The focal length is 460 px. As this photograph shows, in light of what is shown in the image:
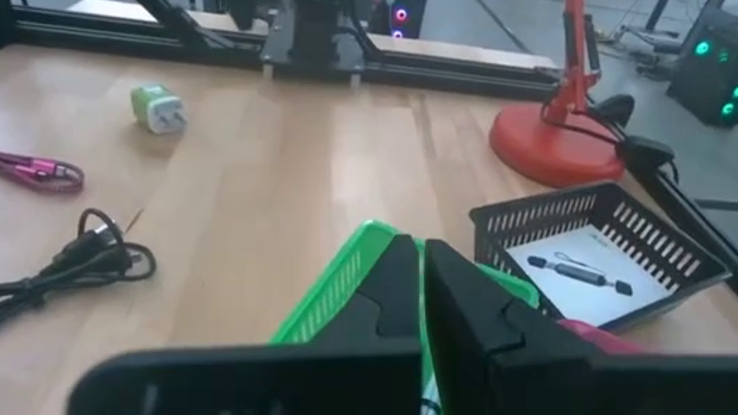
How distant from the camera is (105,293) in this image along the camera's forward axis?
0.956 feet

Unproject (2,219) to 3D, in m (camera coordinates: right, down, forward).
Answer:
(-0.255, 0.008, 0.328)

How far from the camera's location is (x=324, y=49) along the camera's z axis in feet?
1.868

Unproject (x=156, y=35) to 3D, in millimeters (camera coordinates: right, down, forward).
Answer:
(-262, -213, 565)

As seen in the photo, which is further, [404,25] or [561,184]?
[404,25]

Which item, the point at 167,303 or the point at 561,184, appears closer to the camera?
the point at 167,303

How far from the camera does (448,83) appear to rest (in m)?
0.603

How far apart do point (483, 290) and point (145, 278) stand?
10.93 inches

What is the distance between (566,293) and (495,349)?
28.4 cm

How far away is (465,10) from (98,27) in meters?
3.431

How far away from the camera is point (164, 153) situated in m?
0.414

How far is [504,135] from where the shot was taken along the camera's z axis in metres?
0.484

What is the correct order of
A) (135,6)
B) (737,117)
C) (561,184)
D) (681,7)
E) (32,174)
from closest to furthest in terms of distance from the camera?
(32,174) < (561,184) < (135,6) < (737,117) < (681,7)

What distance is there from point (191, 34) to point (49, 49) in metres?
0.164

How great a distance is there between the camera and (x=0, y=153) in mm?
366

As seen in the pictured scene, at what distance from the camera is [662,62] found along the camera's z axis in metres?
3.486

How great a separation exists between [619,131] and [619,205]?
201 mm

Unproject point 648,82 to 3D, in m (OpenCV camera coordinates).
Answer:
(2.205, -0.987, 3.413)

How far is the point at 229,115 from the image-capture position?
479 mm

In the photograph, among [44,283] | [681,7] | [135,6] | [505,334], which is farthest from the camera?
[681,7]

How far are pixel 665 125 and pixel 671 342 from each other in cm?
311.2

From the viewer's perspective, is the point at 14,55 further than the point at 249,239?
Yes

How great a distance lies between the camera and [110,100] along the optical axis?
0.471m
